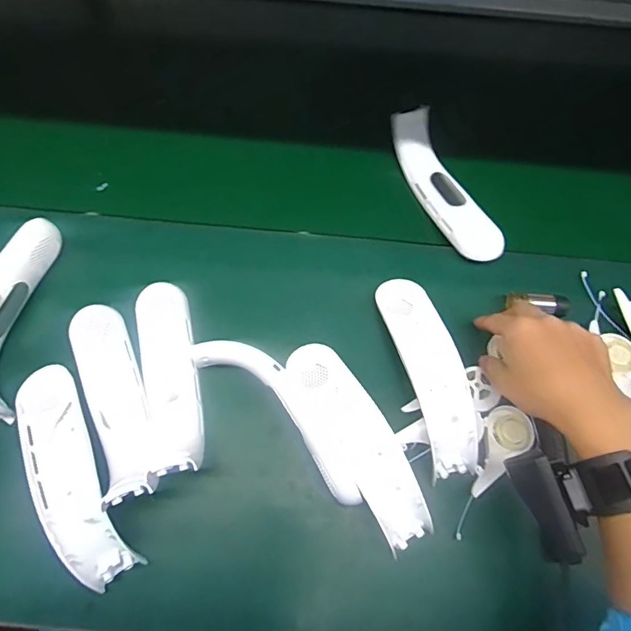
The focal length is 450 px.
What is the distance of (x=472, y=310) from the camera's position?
1.560 feet

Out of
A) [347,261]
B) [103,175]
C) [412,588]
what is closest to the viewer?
[412,588]

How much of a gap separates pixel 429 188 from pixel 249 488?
0.383 m

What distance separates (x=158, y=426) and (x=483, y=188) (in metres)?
0.489

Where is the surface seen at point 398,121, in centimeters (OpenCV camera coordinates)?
(9.7, -22.7, 52.2)

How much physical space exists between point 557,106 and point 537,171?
89.7 cm

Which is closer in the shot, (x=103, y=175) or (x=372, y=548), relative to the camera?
(x=372, y=548)

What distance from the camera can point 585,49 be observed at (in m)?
1.154

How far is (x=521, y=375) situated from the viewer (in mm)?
352

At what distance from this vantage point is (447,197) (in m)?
0.514

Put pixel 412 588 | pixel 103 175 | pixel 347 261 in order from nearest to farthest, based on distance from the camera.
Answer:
pixel 412 588
pixel 347 261
pixel 103 175

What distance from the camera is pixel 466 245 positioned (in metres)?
0.489

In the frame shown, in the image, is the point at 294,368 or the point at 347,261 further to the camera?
the point at 347,261

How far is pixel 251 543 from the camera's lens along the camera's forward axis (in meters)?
0.412

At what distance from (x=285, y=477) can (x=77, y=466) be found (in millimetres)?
180

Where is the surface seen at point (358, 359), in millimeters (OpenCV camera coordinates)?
(44, 45, 460)

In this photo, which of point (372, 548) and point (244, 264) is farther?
point (244, 264)

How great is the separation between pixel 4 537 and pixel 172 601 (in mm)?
161

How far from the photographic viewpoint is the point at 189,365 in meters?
0.437

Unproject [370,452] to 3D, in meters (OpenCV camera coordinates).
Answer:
(0.048, 0.119, 0.388)

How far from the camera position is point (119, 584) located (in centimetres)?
38.1

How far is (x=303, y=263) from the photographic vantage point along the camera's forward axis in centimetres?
49.0

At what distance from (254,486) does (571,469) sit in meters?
0.261
